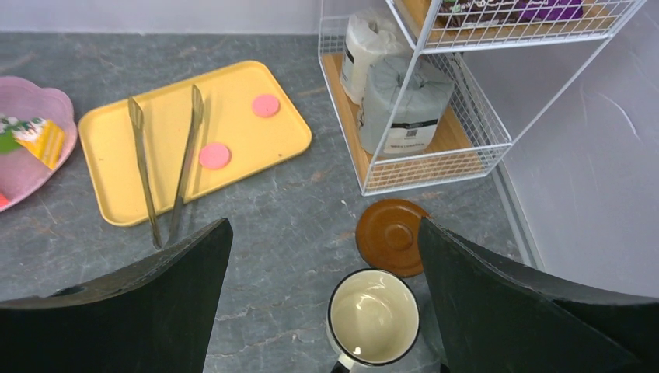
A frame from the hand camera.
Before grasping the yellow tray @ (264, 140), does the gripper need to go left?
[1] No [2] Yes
2
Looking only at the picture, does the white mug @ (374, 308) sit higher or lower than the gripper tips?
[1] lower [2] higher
1
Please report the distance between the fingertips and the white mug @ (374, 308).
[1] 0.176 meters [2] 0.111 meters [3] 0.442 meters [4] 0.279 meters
4
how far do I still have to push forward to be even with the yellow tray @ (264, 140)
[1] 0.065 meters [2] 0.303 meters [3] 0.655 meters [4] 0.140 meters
2
